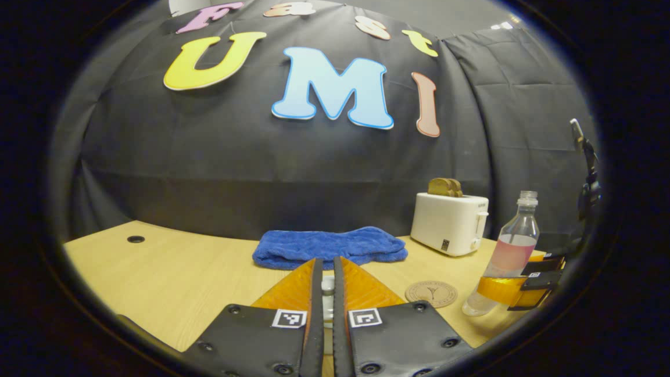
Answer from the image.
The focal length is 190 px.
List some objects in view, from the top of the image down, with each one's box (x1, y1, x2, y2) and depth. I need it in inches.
1. blue letter M: [272, 47, 394, 130], 20.8 in
2. white toaster: [410, 192, 489, 256], 14.1 in
3. blue towel: [253, 227, 407, 270], 13.7 in
4. round wooden coaster: [406, 281, 457, 308], 7.9 in

